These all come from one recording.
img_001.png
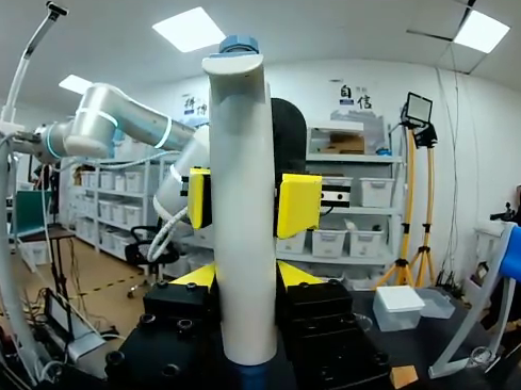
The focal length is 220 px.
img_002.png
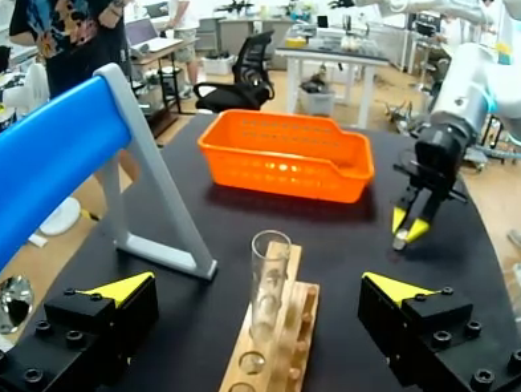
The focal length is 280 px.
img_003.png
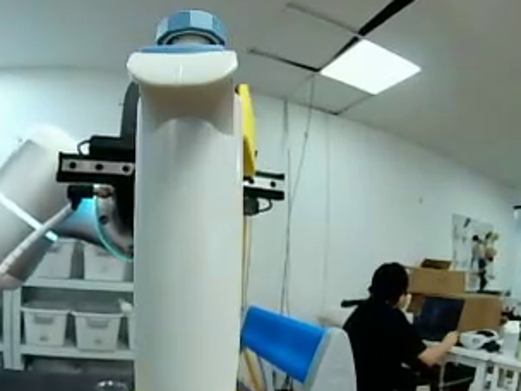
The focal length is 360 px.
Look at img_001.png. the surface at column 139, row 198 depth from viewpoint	266 centimetres
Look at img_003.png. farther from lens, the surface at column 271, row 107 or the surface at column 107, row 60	the surface at column 271, row 107
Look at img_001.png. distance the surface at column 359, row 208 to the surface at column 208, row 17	214 centimetres
